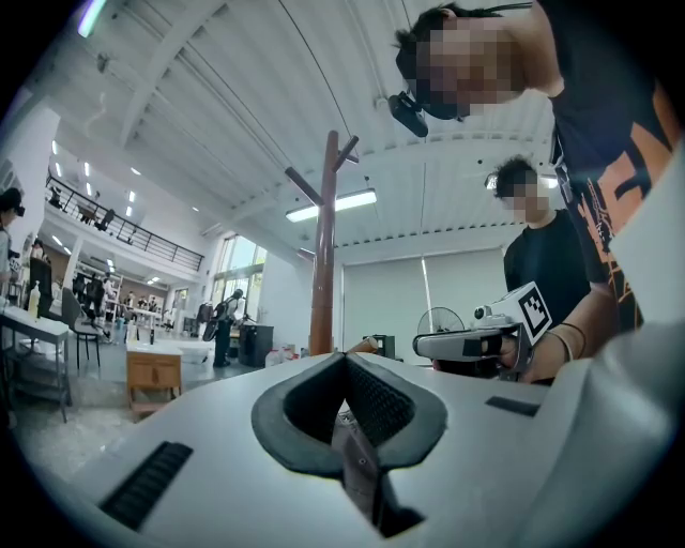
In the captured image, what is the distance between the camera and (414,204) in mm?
2185

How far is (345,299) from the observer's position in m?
3.311

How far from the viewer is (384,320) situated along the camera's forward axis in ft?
9.676

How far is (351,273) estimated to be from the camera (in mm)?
3417

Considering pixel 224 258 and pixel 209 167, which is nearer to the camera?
pixel 209 167

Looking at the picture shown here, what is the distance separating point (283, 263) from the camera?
12.332 ft

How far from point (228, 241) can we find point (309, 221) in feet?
14.030

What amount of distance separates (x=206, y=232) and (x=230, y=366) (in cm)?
475.5

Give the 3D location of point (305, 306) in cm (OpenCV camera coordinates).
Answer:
(-78.8, 69.8, 327.1)

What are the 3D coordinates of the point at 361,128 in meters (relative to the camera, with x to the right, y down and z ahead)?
(0.168, -1.371, 1.227)

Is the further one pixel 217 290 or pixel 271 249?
pixel 217 290

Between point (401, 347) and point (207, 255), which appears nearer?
point (401, 347)

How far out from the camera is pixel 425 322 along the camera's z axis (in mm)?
2419

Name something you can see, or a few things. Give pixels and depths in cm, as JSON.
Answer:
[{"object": "rack pole", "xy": [321, 257], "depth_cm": 25.6}]

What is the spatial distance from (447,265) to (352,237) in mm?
1935

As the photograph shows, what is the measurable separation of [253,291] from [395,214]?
12.224 ft

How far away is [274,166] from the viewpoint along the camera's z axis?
1.601 metres

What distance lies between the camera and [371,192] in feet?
5.205
